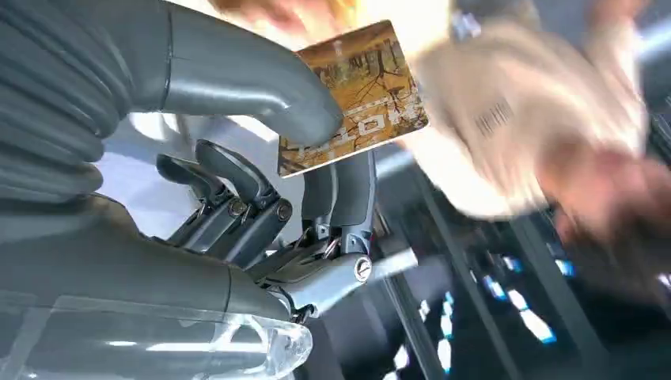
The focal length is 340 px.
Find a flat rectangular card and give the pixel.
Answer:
(354, 97)

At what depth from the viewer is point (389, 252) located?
3.242 ft
